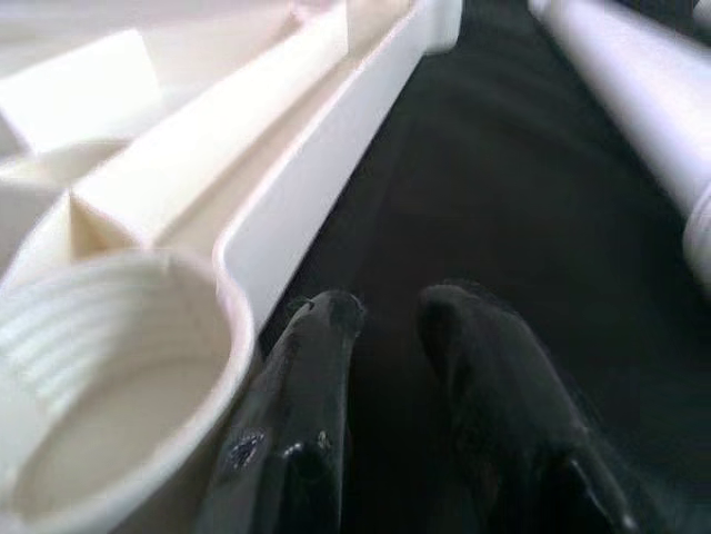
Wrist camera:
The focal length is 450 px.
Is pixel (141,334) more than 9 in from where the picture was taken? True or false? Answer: False
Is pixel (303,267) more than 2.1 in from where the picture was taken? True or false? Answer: True
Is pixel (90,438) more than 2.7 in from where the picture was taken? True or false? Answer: True
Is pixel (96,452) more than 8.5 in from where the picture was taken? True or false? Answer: False
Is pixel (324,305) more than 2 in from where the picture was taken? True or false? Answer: True
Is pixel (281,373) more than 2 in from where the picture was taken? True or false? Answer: True
